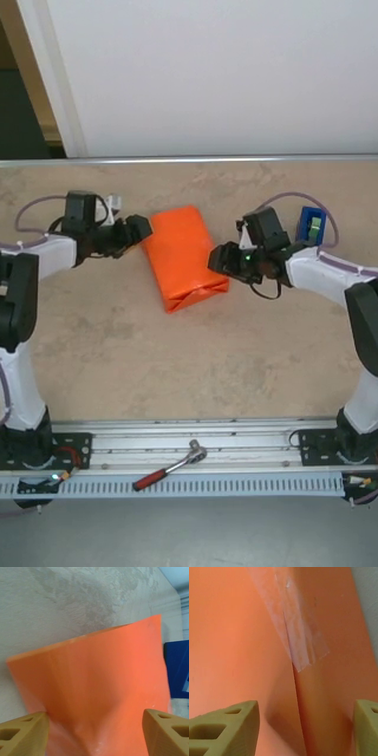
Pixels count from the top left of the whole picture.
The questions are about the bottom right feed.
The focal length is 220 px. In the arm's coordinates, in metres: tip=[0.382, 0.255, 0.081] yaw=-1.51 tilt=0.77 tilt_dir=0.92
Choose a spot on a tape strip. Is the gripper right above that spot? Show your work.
Tape strip: at (287, 620)
Where the gripper would land: (306, 709)
Gap right in the picture ≈ -0.008 m
Gap up in the picture ≈ 0.038 m
Picture right, in the arm's axes = (cos(yaw), sin(yaw)) = (cos(-1.51), sin(-1.51)) = (0.061, -0.998)
Picture up, in the arm's axes = (-sin(yaw), cos(yaw)) = (0.998, 0.061)
Move = gap right * picture right + gap up * picture up = -0.008 * (0.061, -0.998) + 0.038 * (0.998, 0.061) = (0.037, 0.010) m
Goal = tip + move = (0.382, 0.255) + (0.037, 0.010) = (0.419, 0.265) m
Distance to move = sqrt(0.037^2 + 0.010^2) = 0.038 m
Lined up (within 0.02 m)? 0.038 >= 0.02, so no
